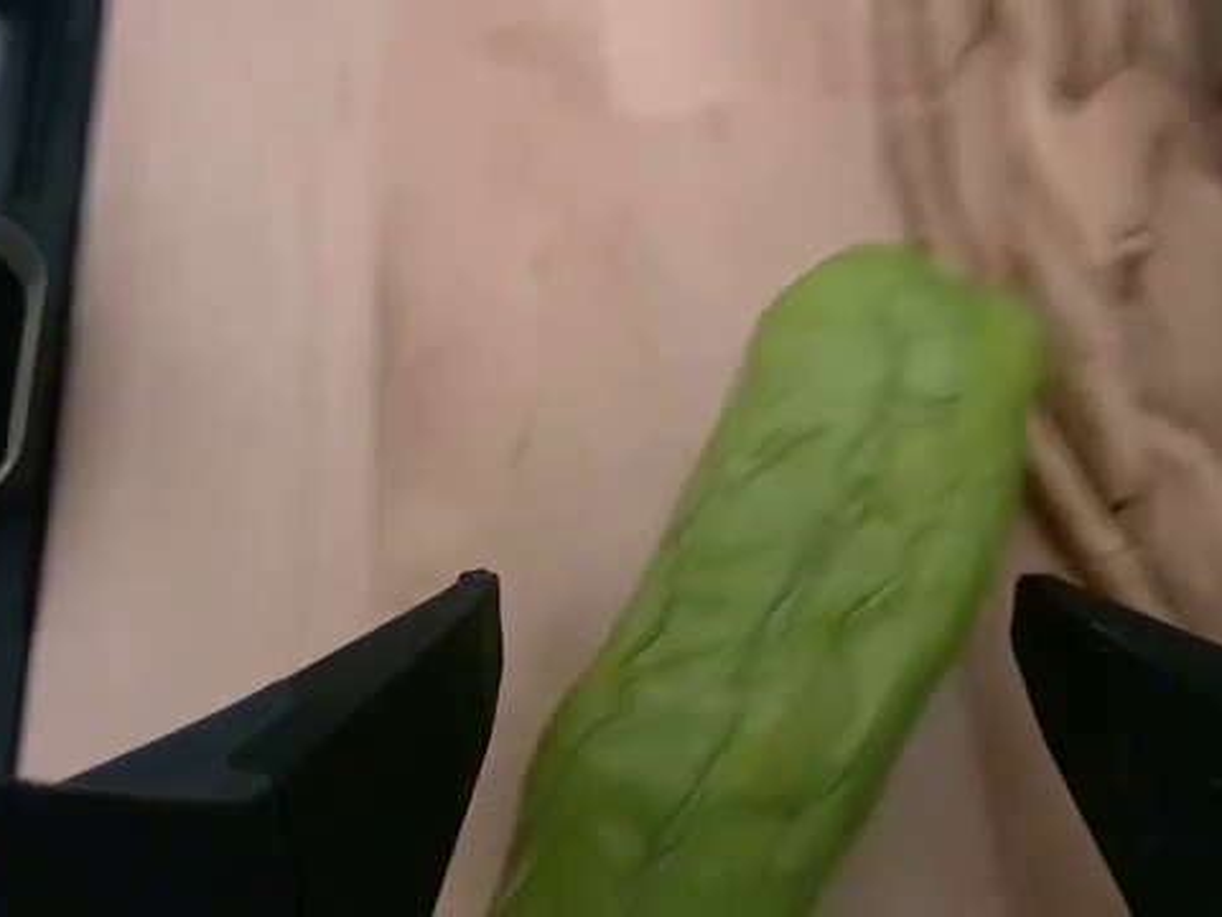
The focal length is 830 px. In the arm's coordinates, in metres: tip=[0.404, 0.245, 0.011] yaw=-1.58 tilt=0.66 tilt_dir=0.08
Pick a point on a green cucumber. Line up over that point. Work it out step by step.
Green cucumber: pixel (737, 717)
Where the gripper would land: (773, 602)
Gap right in the image ~ -0.005 m
Gap up in the image ~ -0.015 m
Image right, in the arm's axes = (cos(yaw), sin(yaw)) = (cos(-1.58), sin(-1.58)) = (-0.009, -1.000)
Image up, in the arm's axes = (-sin(yaw), cos(yaw)) = (1.000, -0.009)
Move = gap right * image right + gap up * image up = -0.005 * (-0.009, -1.000) + (-0.015) * (1.000, -0.009) = (-0.015, 0.005) m
Target = tip + move = (0.404, 0.245) + (-0.015, 0.005) = (0.389, 0.250) m
Distance to move = sqrt((-0.015)**2 + 0.005**2) = 0.016 m
Lined up before moving (within 0.02 m)? 0.016 < 0.02, so yes
